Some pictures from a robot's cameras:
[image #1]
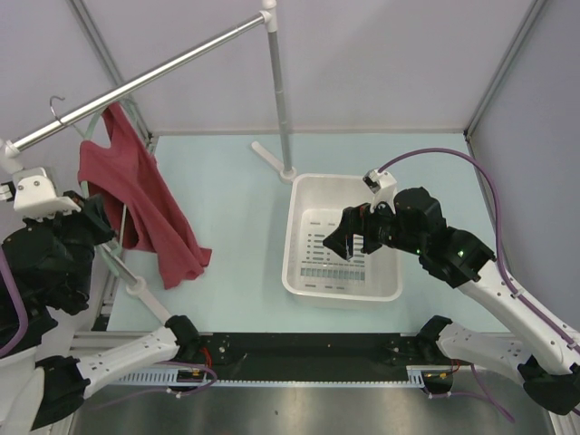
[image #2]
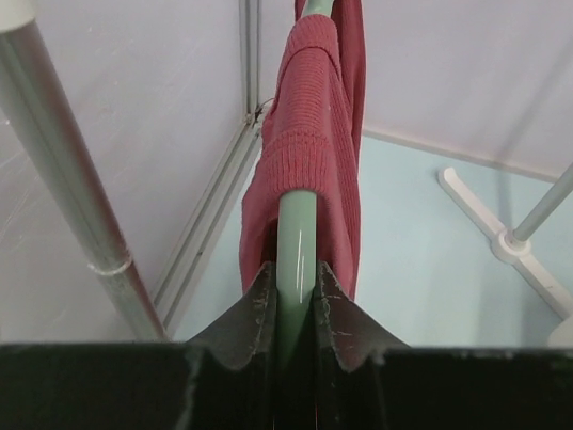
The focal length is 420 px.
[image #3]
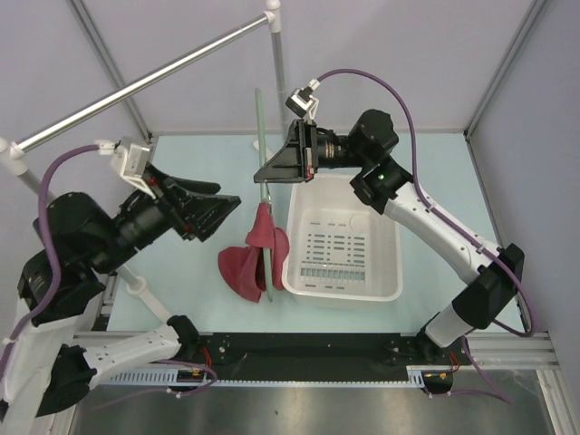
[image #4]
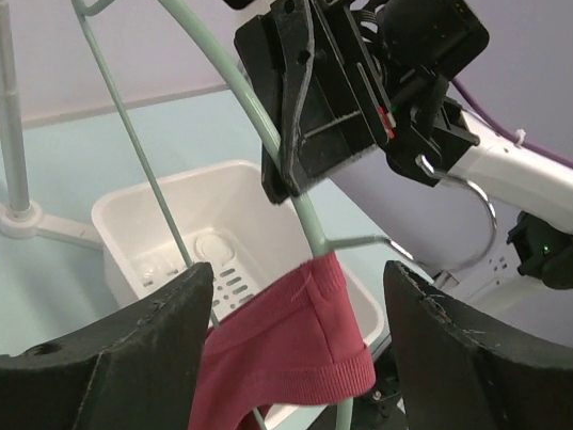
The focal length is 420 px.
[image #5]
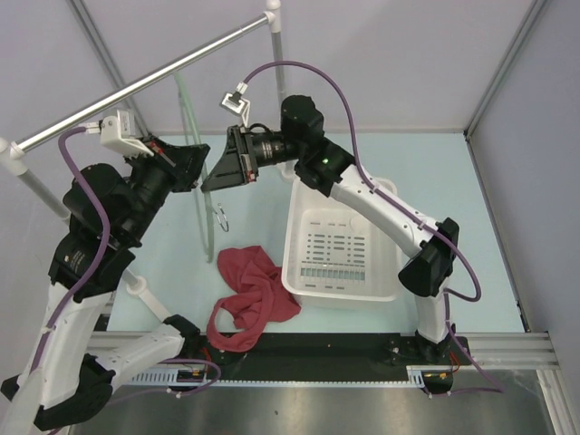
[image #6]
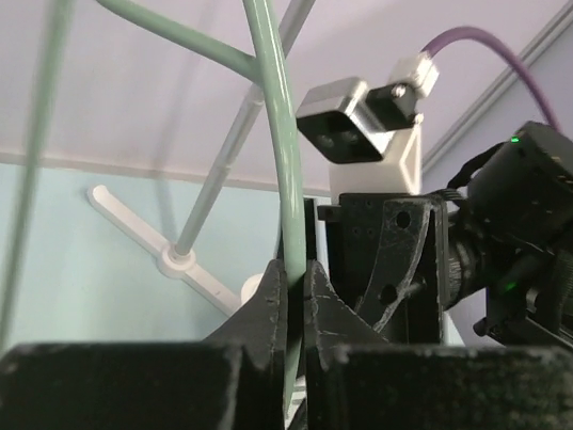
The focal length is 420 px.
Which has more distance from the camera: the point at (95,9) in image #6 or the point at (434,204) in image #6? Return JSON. {"result": "point at (95,9) in image #6"}
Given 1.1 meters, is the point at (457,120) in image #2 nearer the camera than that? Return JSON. {"result": true}
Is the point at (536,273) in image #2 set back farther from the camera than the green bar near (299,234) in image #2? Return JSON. {"result": true}
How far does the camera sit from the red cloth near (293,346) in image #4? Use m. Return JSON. {"result_m": 0.210}
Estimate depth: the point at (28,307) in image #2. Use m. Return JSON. {"result_m": 0.406}
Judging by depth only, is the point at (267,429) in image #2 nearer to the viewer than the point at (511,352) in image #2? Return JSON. {"result": false}
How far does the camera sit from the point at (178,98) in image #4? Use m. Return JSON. {"result_m": 1.015}
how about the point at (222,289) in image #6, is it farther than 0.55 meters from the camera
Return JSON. {"result": true}
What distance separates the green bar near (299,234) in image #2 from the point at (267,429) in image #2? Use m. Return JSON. {"result_m": 0.054}
